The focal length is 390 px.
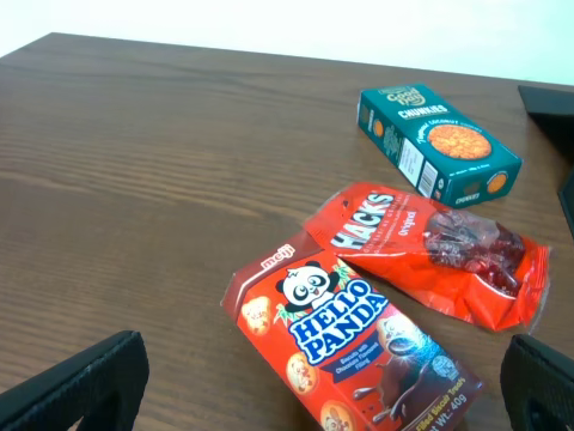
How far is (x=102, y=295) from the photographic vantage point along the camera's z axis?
0.281 meters

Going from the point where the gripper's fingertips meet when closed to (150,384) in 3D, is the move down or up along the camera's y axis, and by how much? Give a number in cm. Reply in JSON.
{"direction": "down", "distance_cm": 6.5}

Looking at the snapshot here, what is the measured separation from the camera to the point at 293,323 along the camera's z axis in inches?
8.35

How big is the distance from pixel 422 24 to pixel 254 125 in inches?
11.83

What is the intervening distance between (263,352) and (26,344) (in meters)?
0.154

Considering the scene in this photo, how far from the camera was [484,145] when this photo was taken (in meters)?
0.332

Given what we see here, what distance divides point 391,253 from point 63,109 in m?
0.427

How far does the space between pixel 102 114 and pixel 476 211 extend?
0.419m

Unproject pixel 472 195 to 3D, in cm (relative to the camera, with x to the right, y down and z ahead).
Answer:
(16.3, -1.7, 32.6)

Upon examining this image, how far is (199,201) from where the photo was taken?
0.350 meters

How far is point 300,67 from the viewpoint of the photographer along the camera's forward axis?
55.8 centimetres

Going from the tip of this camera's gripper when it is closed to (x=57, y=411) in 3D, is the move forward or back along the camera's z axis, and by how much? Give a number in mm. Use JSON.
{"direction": "back", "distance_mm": 26}

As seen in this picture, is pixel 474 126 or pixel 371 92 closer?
pixel 474 126

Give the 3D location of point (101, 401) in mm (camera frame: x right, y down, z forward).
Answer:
(-38, 38, 82)

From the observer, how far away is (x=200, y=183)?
0.369 meters

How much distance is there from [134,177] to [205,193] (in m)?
0.073

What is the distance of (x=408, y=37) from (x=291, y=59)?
17.5 cm

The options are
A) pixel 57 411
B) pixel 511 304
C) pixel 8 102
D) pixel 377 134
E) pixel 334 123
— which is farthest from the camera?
pixel 8 102

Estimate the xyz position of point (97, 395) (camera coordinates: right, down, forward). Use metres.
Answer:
(-0.037, 0.036, 0.080)

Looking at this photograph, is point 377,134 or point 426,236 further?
point 377,134

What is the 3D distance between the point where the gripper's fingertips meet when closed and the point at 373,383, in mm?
108

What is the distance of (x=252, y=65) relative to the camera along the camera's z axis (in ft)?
1.856

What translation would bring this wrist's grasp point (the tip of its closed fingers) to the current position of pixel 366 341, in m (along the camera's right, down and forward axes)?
(0.034, 0.033, 0.107)

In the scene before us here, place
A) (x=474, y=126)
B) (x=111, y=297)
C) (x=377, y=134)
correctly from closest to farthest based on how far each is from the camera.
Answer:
(x=111, y=297) < (x=474, y=126) < (x=377, y=134)

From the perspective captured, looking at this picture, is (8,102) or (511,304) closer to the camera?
(511,304)

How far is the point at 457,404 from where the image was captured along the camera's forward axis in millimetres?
176

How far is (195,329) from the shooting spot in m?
0.258
